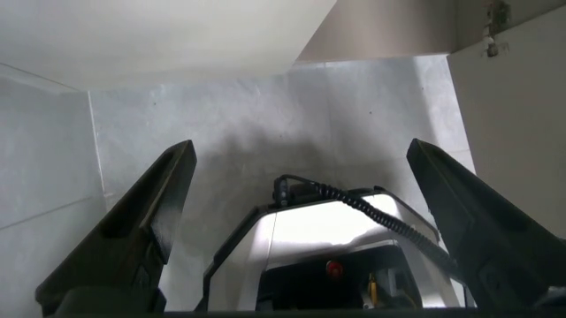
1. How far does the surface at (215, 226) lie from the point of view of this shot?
71.7 centimeters
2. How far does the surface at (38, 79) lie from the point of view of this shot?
44.1 centimeters
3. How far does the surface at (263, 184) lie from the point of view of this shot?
72.9 centimeters
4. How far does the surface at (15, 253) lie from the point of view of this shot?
40.2 centimeters
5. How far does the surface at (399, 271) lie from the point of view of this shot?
55.1 centimeters
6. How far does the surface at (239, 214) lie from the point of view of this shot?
72.3 centimeters
